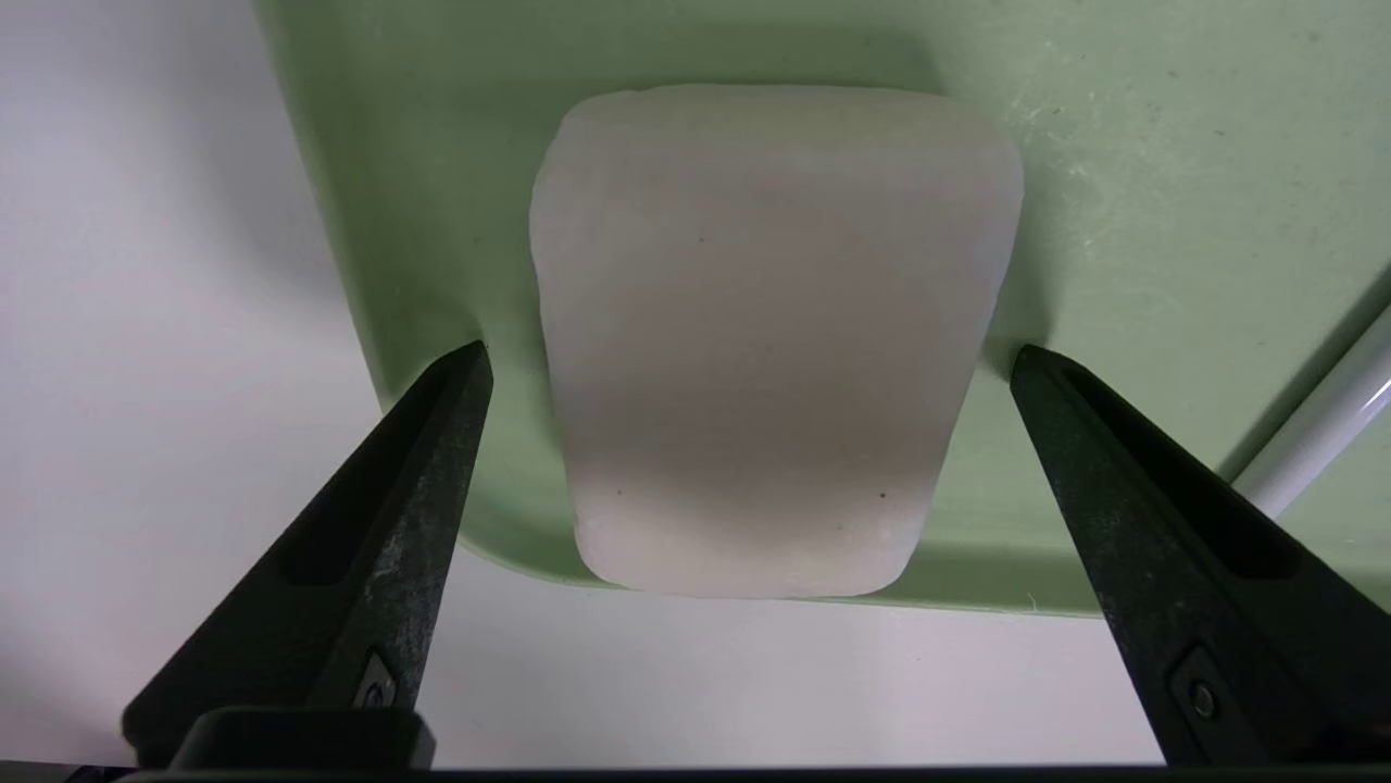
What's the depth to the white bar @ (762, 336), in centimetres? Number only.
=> 9.2
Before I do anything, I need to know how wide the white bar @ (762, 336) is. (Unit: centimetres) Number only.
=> 5.8
